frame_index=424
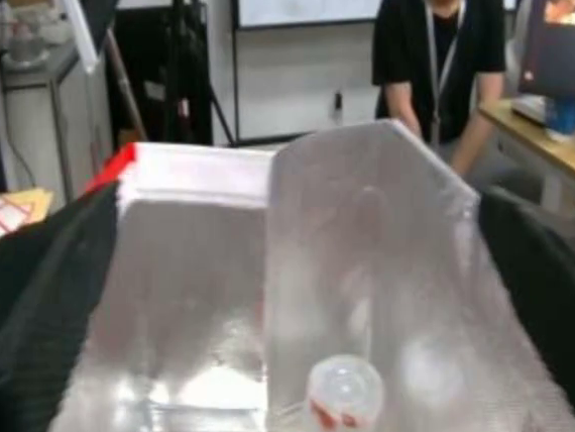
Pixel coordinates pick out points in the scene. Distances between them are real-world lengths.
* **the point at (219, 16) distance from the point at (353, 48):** 76 cm
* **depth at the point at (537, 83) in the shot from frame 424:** 118 cm
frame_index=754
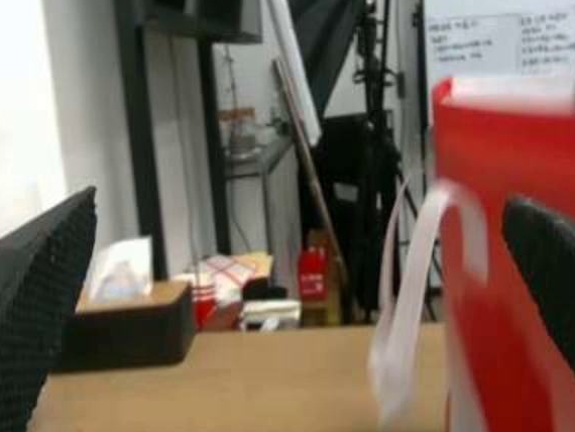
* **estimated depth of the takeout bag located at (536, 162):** 20 cm
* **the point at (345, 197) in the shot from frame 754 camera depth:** 278 cm
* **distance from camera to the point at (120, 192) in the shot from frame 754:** 101 cm
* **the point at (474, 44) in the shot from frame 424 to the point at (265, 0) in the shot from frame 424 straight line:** 102 cm
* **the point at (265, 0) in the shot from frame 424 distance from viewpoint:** 229 cm
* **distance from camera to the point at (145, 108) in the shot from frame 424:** 258 cm
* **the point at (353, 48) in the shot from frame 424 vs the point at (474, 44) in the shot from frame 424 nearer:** the point at (474, 44) in the shot from frame 424
